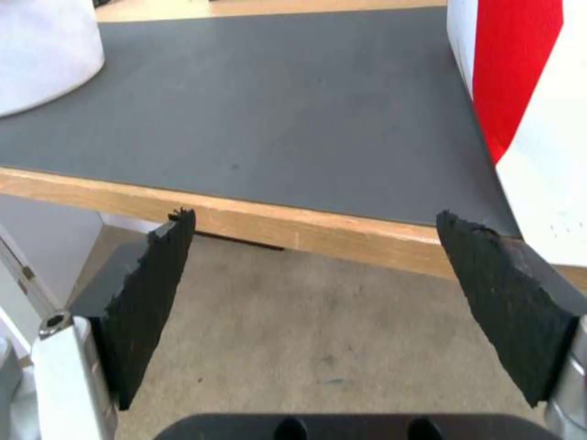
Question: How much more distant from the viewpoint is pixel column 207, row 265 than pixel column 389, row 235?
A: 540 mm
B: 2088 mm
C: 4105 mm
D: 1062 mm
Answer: D

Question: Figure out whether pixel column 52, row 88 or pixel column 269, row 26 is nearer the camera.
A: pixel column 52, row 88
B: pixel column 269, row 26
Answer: A

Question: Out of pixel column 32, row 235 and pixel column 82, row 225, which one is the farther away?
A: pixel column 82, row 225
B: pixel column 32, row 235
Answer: A

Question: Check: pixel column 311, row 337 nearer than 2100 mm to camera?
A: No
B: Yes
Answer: B

